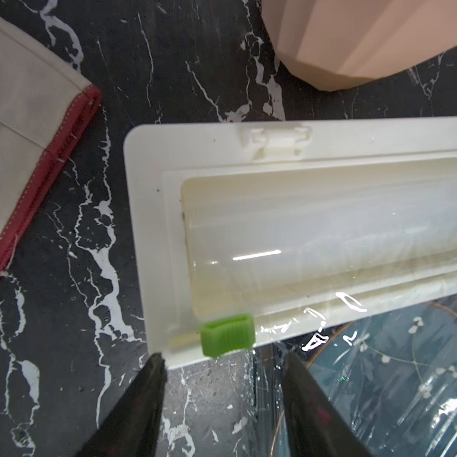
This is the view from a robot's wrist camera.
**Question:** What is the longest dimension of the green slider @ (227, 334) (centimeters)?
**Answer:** 2.2 centimeters.

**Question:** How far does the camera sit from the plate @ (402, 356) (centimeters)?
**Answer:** 23.0 centimeters.

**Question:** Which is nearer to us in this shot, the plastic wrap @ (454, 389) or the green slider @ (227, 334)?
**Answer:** The green slider.

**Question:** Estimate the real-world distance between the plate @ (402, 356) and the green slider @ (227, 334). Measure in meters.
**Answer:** 0.219 meters.

